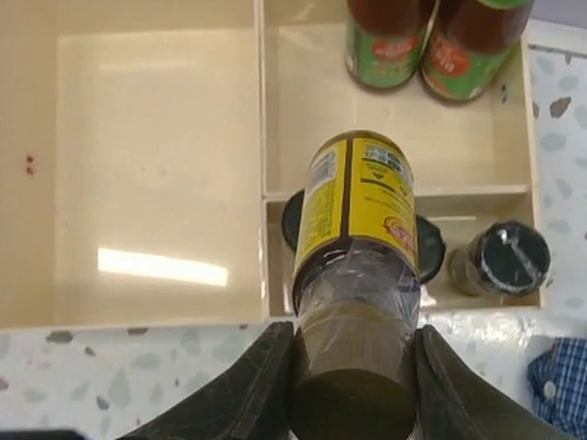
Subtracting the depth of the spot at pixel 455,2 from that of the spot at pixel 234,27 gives 5 inches.
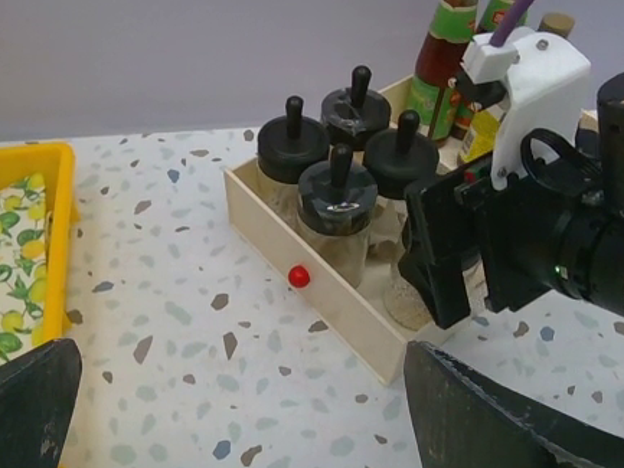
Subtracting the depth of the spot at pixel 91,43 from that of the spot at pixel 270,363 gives -5 inches.
